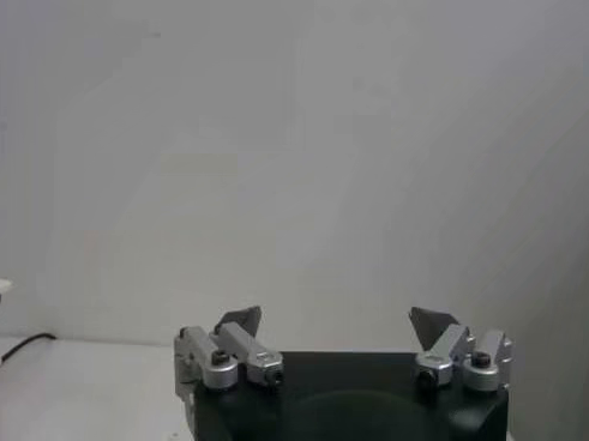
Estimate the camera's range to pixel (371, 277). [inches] 23.3 in
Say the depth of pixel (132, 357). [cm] 59.0 cm
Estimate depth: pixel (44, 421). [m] 0.450 m
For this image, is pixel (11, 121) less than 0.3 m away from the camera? No
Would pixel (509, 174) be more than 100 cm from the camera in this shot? No
